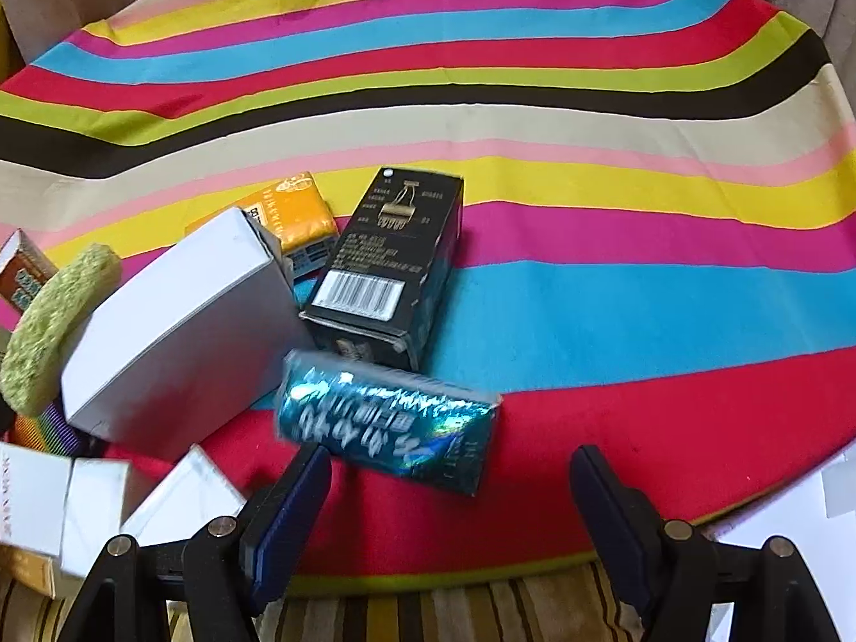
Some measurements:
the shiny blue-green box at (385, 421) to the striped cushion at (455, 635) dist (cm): 7
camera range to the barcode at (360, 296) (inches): 5
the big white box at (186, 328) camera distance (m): 0.09
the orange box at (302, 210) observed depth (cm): 16
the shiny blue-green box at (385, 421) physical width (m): 0.03
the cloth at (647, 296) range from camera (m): 0.18
